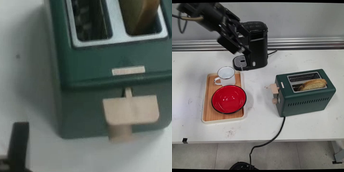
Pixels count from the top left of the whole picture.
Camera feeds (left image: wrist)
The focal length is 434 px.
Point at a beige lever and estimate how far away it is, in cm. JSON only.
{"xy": [129, 113], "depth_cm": 39.6}
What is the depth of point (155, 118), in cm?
39.4
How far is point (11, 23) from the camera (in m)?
0.63
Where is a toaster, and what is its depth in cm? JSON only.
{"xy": [119, 27], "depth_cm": 42.6}
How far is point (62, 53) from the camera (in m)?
0.42
